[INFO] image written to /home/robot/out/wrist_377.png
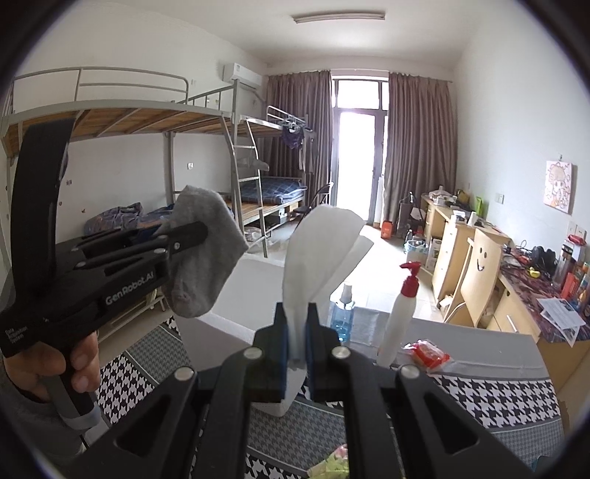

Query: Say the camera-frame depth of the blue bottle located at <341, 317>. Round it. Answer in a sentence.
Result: The distance from the camera to the blue bottle located at <341, 317> is 16 inches.
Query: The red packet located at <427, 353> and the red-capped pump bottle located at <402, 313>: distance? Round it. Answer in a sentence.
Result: distance from the red packet located at <427, 353> to the red-capped pump bottle located at <402, 313> is roughly 5 inches
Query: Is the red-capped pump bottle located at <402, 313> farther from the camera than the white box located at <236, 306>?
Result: no
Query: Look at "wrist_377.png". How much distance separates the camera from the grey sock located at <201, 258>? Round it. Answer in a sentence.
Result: Measured from the camera, the grey sock located at <201, 258> is 7 inches away.
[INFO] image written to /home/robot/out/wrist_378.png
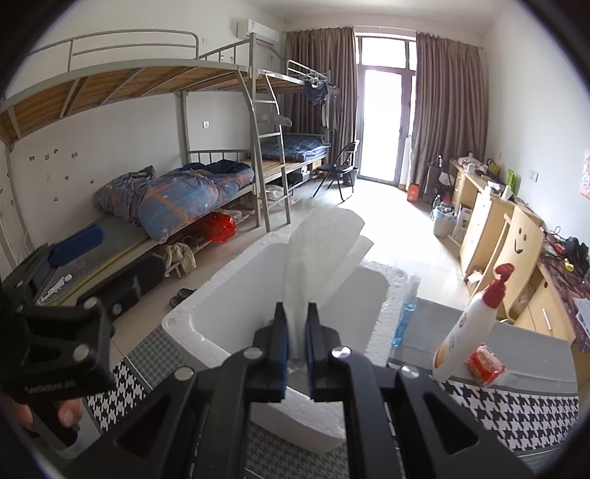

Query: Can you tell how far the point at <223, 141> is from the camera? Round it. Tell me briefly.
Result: The depth at the point at <223, 141> is 102 inches.
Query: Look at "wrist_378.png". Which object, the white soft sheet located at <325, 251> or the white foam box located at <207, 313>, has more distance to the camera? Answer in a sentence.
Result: In terms of distance to the camera, between the white soft sheet located at <325, 251> and the white foam box located at <207, 313> the larger belongs to the white foam box.
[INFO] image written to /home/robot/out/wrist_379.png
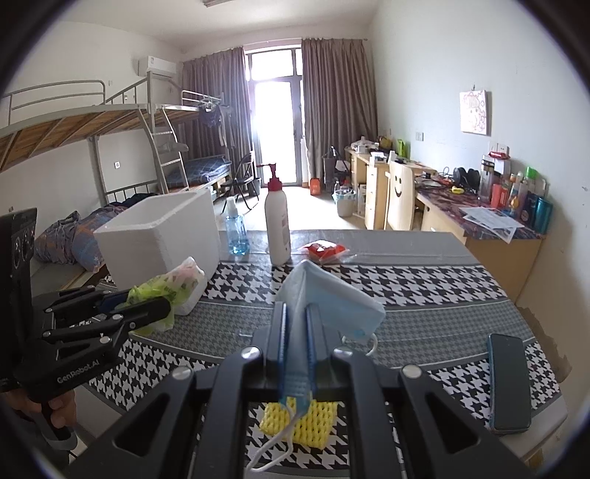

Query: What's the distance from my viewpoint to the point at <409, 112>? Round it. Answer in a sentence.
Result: The camera is separated from the point at <409, 112> by 74 inches.
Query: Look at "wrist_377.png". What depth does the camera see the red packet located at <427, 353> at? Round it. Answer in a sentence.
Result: The estimated depth of the red packet located at <427, 353> from the camera is 13 inches.
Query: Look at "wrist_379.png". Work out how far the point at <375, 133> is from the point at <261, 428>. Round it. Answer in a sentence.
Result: In the real scene, the point at <375, 133> and the point at <261, 428> are separated by 154 inches, point to point.
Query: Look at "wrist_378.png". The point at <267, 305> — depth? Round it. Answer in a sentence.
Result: From the lens, the point at <267, 305> is about 11 inches away.
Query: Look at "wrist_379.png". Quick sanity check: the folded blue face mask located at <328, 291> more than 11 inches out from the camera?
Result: no
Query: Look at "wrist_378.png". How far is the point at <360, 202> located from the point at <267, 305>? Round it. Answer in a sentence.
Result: The point at <360, 202> and the point at <267, 305> sit about 106 inches from each other.
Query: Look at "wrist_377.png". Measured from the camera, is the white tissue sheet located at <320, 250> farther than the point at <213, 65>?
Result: no
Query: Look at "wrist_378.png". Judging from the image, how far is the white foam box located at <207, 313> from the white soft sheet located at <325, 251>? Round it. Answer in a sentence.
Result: The white foam box located at <207, 313> and the white soft sheet located at <325, 251> sit about 5 inches from each other.
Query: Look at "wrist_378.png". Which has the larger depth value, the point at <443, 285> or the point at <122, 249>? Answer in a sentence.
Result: Of the point at <443, 285> and the point at <122, 249>, the more distant from the viewpoint is the point at <443, 285>.
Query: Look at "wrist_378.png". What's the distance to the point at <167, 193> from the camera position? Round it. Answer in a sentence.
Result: Measured from the camera, the point at <167, 193> is 42 inches away.
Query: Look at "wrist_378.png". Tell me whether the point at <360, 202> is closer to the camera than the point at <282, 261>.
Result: no
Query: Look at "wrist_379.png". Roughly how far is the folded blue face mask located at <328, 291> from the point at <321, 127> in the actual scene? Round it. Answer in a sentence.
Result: Measured in 3D, the distance from the folded blue face mask located at <328, 291> to the point at <321, 127> is 146 inches.
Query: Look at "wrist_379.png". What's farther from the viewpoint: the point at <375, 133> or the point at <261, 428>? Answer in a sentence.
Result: Ranking the point at <375, 133> and the point at <261, 428> by depth, the farther comes out as the point at <375, 133>.
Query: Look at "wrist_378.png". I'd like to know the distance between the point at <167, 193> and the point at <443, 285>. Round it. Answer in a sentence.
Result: Measured point to point, the point at <167, 193> and the point at <443, 285> are 79 inches apart.
